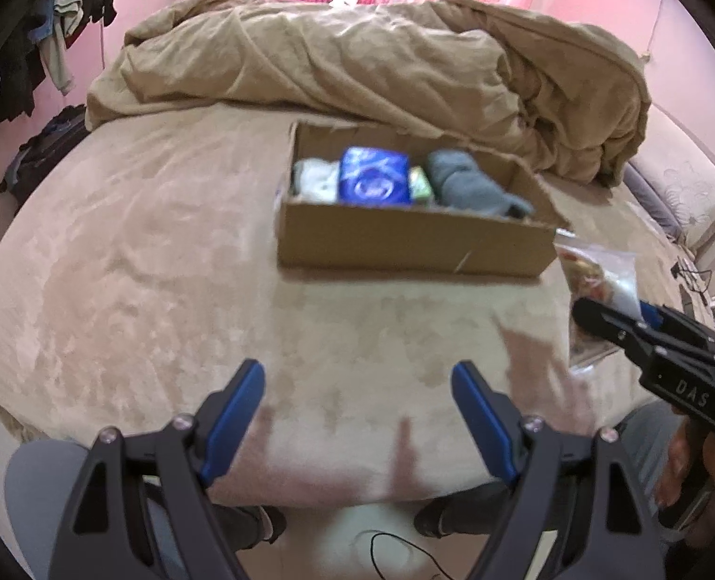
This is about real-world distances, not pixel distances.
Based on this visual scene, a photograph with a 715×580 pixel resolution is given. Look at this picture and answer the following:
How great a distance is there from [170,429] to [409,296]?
18.2 centimetres

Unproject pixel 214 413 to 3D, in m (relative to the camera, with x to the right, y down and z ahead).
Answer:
(-0.046, 0.040, 0.078)

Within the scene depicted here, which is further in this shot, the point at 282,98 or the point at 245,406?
the point at 282,98

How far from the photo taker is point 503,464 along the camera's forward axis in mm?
65

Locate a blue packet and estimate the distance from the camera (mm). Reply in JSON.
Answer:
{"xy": [374, 175], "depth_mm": 202}

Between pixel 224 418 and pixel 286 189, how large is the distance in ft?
0.438

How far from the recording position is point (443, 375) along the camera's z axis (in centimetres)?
19.1

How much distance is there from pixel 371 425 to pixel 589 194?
70.6 cm

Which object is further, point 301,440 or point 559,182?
point 559,182

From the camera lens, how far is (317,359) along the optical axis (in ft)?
0.590

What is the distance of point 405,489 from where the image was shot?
153 millimetres

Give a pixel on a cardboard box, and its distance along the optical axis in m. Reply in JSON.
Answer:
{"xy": [414, 243], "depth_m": 0.198}

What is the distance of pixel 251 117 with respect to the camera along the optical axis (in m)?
0.361

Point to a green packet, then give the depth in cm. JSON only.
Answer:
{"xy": [421, 187], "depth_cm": 22.8}

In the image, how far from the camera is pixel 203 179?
25.8 cm

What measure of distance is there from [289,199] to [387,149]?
14.3 centimetres

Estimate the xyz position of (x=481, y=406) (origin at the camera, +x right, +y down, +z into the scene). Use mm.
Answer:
(42, 39, 86)

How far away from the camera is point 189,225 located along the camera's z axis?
0.713 feet

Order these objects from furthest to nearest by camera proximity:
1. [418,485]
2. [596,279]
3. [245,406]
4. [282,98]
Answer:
[282,98] > [418,485] > [596,279] > [245,406]

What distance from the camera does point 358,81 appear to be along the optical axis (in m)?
0.352

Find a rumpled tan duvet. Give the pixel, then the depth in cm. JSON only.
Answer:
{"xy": [358, 67], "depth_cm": 33.6}

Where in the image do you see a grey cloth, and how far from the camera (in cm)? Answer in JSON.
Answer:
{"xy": [471, 187], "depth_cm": 20.9}
